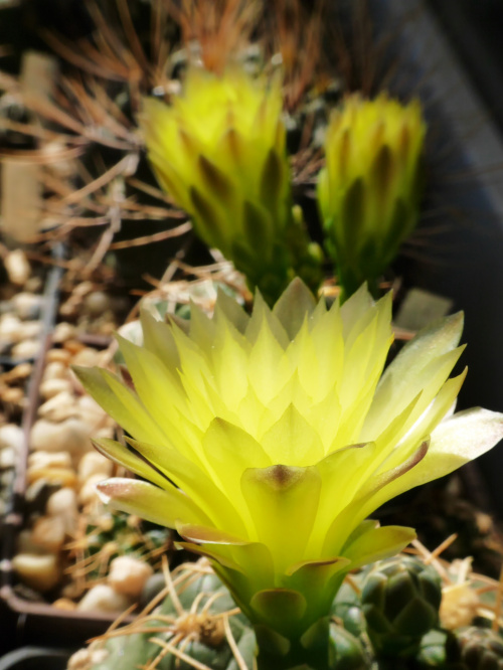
Operator: what is distance of the translucent petal at x=411, y=369 to the camera
[cm] Return JSON.
Robot: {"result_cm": 14.3}
Operator: What distance separates the yellow flower bud at x=370, y=184 from the camera, in cm? Return JSON.
Robot: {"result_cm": 18.6}
Operator: What's the camera's distance to the surface at x=502, y=279, in cm? Return JSON.
Robot: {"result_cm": 25.5}
Operator: Tell me if the surface at x=465, y=503 is farther away than the surface at x=216, y=472. Return JSON.
Robot: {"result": true}
